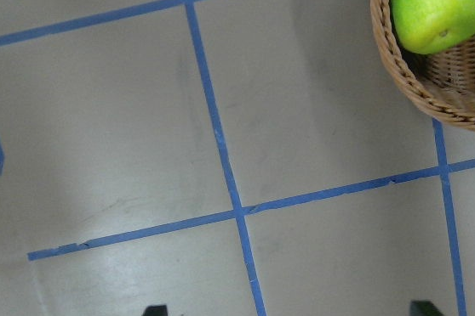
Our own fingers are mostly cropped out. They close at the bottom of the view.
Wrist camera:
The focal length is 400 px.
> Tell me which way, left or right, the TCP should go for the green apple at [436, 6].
right
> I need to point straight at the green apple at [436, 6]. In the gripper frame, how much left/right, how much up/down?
144 millimetres right, then 178 millimetres up
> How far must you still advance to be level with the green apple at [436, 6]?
206 millimetres
